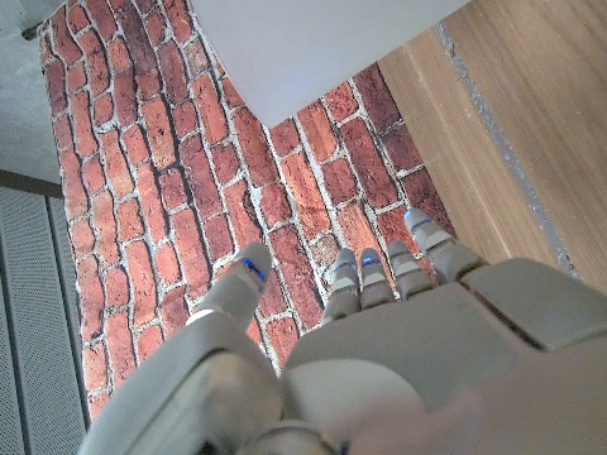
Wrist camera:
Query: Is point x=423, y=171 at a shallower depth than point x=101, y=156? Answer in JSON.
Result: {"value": true}
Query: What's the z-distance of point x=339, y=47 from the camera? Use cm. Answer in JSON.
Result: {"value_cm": 15.8}
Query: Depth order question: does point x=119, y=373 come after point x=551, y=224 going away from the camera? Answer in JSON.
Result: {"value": true}
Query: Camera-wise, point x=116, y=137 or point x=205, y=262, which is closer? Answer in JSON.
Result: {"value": "point x=205, y=262"}
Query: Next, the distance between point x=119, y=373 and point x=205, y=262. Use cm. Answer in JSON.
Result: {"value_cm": 27.3}
